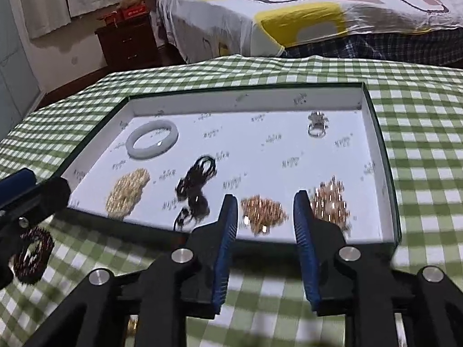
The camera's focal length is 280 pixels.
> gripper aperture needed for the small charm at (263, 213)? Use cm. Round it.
Around 3cm
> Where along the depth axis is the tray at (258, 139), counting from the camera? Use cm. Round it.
Around 30cm
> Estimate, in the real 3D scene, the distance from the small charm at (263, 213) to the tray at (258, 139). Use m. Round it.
Around 0.11m
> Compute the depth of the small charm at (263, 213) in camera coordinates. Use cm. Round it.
Around 21cm
